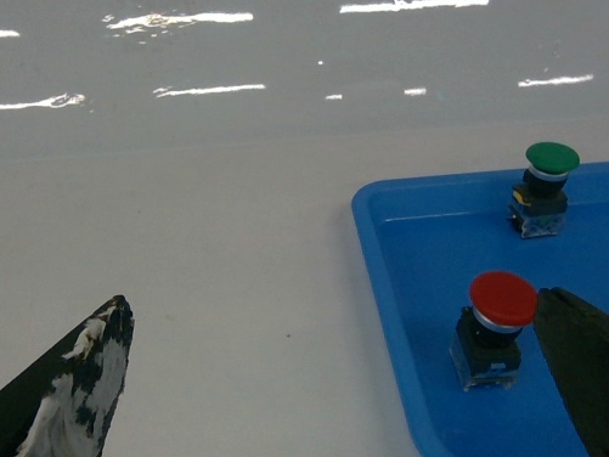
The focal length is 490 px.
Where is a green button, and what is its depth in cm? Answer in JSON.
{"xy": [548, 157], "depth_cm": 38.0}
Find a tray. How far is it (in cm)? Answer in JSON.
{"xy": [433, 231], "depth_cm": 43.0}
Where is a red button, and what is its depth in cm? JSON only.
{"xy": [503, 297], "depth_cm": 27.4}
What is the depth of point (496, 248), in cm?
40.9
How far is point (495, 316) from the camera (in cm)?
26.7
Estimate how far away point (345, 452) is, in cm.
28.8
